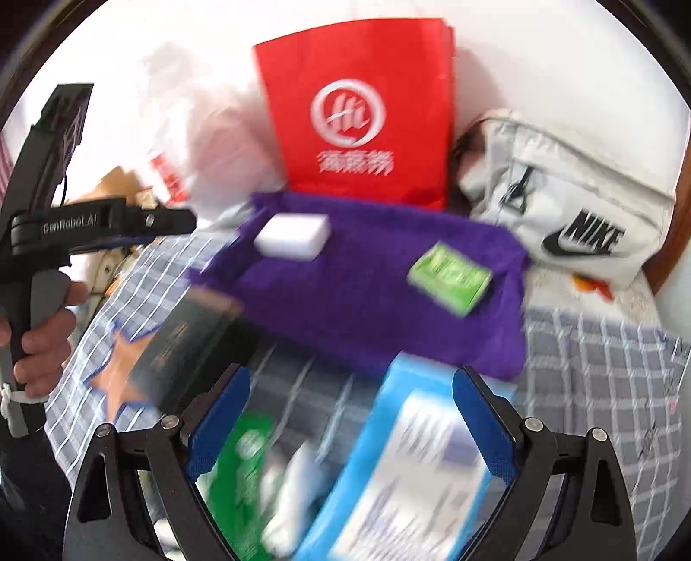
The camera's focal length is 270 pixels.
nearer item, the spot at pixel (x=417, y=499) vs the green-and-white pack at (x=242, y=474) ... the spot at pixel (x=417, y=499)
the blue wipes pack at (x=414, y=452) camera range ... 132 millimeters
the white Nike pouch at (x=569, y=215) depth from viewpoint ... 218 millimeters
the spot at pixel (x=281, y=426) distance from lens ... 203 millimeters
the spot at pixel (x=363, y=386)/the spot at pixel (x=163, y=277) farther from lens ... the spot at pixel (x=163, y=277)
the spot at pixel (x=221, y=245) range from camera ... 372 millimeters
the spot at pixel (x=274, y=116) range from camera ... 283 millimeters
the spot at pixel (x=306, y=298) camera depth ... 284 millimeters
